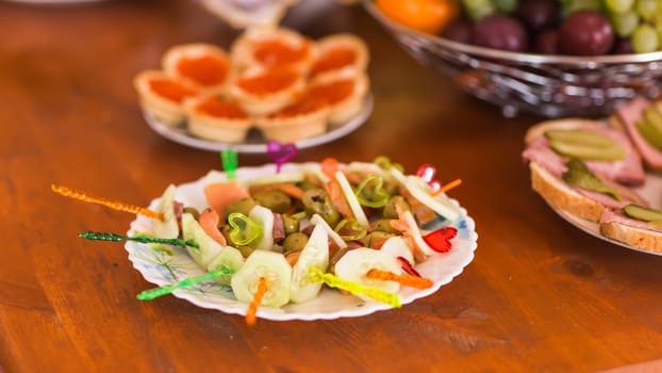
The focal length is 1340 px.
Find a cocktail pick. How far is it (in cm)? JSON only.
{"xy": [135, 239], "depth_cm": 87.1}
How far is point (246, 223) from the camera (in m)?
0.89
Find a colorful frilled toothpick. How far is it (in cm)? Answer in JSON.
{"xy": [104, 201], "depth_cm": 89.2}
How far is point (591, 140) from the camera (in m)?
1.03
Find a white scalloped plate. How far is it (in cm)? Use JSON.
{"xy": [307, 310], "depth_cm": 83.5}
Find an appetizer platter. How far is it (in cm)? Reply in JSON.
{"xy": [299, 238], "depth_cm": 88.7}
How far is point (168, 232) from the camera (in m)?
0.90
